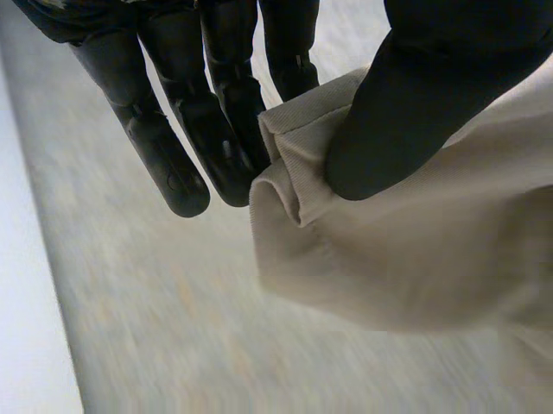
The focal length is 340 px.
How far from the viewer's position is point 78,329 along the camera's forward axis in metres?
0.61

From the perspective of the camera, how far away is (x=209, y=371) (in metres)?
0.57

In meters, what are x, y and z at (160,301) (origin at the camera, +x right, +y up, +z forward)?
(-0.214, -0.168, 0.618)

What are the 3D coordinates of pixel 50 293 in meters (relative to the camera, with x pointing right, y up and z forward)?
(-0.414, -0.154, 0.614)

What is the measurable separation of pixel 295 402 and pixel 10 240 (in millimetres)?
550

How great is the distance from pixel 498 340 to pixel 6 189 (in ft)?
2.98

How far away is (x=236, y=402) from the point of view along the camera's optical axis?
54.8cm

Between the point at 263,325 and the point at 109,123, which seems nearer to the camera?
the point at 263,325

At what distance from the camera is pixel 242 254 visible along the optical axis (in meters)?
0.64

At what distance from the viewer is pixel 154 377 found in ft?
1.88

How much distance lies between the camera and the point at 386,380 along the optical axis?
541mm

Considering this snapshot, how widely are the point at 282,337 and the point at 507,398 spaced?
1.182 ft

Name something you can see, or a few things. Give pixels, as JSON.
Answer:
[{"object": "shorts", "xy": [406, 260]}]

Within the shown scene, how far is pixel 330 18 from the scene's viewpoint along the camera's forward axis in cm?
84.5

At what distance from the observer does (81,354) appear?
1.947ft

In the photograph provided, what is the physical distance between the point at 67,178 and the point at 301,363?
2.016 feet

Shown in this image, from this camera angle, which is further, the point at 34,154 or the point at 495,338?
the point at 34,154
